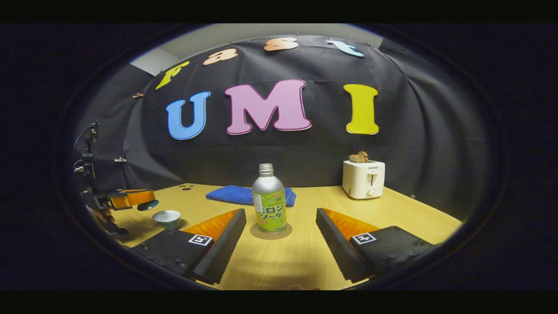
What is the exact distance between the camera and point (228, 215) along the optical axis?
12.5 cm

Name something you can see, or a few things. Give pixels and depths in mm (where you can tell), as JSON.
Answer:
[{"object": "open teacup", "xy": [166, 218]}, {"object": "coaster", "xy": [271, 236], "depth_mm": 251}]

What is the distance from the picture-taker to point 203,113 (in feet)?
1.600

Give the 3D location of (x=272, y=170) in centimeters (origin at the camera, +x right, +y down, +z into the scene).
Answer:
(-1.3, 0.6, 24.5)

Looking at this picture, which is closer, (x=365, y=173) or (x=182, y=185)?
(x=365, y=173)

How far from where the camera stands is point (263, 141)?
0.531 meters

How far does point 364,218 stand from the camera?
275 mm

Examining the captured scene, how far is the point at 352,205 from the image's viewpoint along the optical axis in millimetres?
366

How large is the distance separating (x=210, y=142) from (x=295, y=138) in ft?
1.276

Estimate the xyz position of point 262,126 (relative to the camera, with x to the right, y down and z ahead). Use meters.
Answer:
(-0.067, -0.189, 0.508)

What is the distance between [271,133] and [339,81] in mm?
424

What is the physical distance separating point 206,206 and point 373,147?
75.5cm

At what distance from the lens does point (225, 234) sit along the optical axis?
0.084 meters

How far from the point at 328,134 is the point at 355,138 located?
0.433 ft

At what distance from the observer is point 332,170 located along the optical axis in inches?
21.98

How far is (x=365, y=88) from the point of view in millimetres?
388

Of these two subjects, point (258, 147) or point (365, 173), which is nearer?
point (365, 173)

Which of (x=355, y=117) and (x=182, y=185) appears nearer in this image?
(x=355, y=117)
